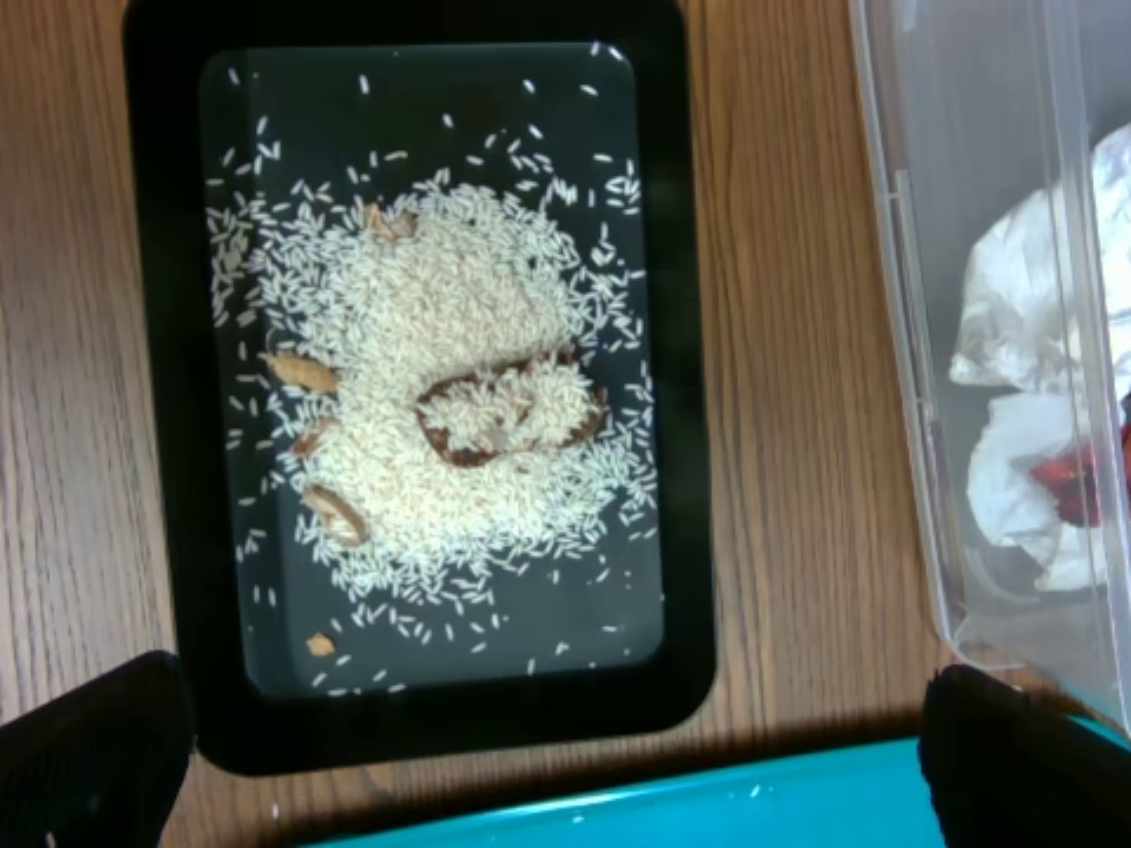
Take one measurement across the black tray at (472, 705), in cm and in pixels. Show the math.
Actual size: about 20.8 cm
Opposite edges: (157, 389), (698, 358)
Size in pixels = sqrt((698 - 157)^2 + (389 - 358)^2) = 542 px
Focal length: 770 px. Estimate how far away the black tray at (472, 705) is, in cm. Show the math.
Depth = focal length * actual size / size in pixels = 770 * 20.8 / 542 = 29.5 cm
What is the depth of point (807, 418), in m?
0.319
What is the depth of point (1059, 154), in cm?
22.7
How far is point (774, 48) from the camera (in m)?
0.311
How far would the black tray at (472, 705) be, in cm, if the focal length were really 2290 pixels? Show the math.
Depth = focal length * actual size / size in pixels = 2290 * 20.8 / 542 = 87.9 cm
